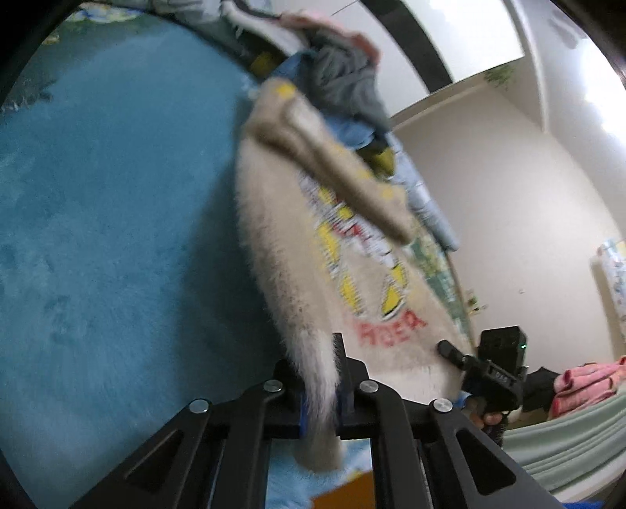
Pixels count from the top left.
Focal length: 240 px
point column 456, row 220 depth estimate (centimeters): 225.2
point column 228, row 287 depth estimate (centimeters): 15.1
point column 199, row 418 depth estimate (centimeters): 6.2
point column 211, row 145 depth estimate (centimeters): 18.6
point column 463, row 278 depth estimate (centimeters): 207.3
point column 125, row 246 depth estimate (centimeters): 10.3
